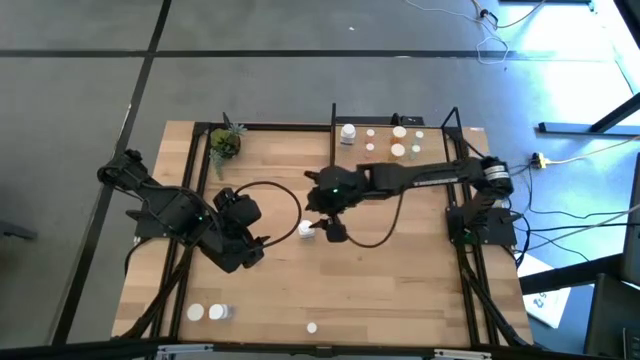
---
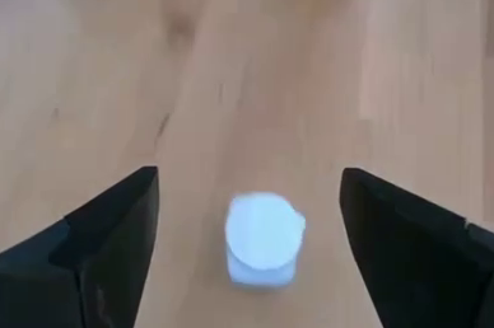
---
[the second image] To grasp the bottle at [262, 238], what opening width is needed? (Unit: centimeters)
To grasp the bottle at [262, 238], the gripper must open about 4 cm.
